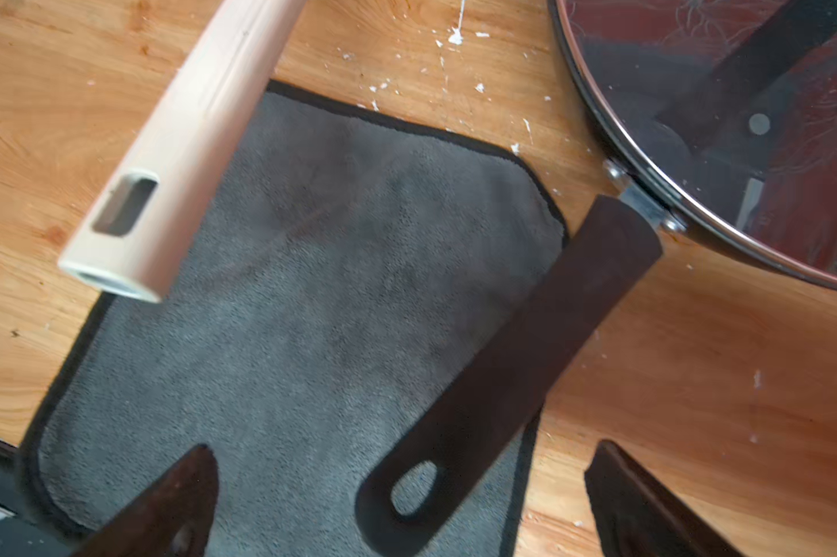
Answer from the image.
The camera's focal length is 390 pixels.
Input: What movement along the gripper's own three axes takes its tips to the handle at column 125, row 251?
(A) 95 millimetres to the left / 28 millimetres down / 51 millimetres forward
(B) 95 millimetres to the right / 28 millimetres down / 51 millimetres forward
(C) 95 millimetres to the left / 28 millimetres up / 51 millimetres forward
(D) 95 millimetres to the right / 28 millimetres up / 51 millimetres forward
Output: (C)
Input: how far in front of the tool tip is the dark grey cloth at column 377, row 239, along the approach
(A) 97 millimetres
(B) 174 millimetres
Output: (B)
Input: How far sideways must you move the gripper to be aligned with the dark grey cloth at column 377, row 239?
(A) 21 millimetres to the right
(B) 21 millimetres to the left
Output: (B)
